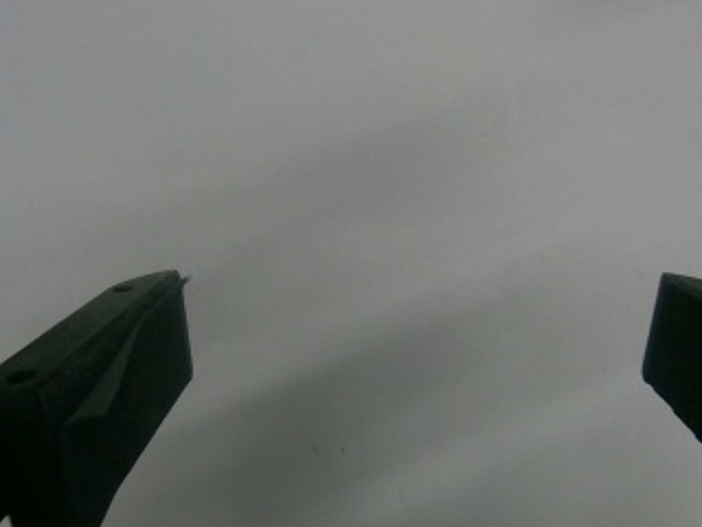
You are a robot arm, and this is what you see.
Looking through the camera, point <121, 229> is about 143 mm away.
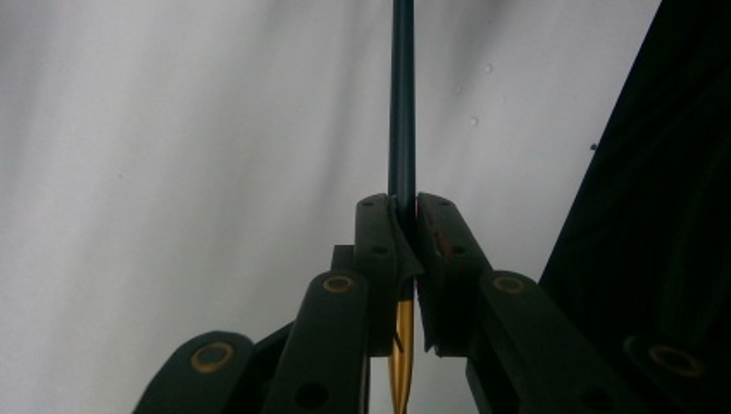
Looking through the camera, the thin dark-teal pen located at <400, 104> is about 89 mm away.
